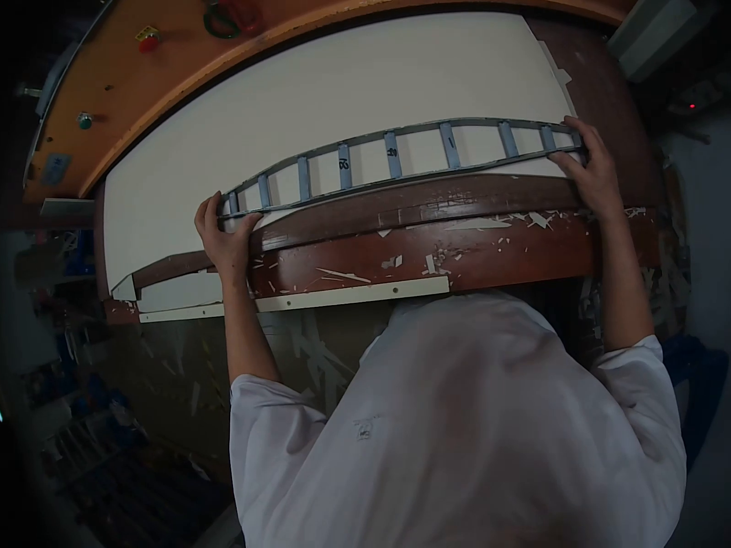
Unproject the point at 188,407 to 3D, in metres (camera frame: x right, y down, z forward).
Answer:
(-1.784, 1.267, 2.120)

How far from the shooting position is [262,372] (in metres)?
0.376

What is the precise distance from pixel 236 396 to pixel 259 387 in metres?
0.036

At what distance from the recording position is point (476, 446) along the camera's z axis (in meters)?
0.159

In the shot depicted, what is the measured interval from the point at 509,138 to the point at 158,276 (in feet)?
2.477

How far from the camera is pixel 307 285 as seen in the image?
1.508 ft

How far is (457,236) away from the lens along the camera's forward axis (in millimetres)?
388

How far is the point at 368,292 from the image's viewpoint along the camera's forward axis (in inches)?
16.01

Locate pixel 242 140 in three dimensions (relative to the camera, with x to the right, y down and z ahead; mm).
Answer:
(-482, -513, 917)

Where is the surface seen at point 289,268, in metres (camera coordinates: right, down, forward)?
(-0.130, -0.010, 0.465)

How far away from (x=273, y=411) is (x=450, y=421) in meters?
0.242

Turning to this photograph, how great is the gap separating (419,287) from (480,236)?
116 mm

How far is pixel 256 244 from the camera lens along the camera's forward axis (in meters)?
0.459

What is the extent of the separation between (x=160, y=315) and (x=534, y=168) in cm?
82.8

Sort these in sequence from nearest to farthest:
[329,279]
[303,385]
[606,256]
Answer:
1. [606,256]
2. [329,279]
3. [303,385]

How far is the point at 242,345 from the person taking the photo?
15.17 inches

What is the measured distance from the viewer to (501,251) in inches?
14.63

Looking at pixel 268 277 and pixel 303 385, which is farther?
pixel 303 385

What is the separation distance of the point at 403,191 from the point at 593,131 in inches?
11.38

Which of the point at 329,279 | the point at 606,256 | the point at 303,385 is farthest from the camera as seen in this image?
the point at 303,385

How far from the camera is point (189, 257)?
0.506 metres
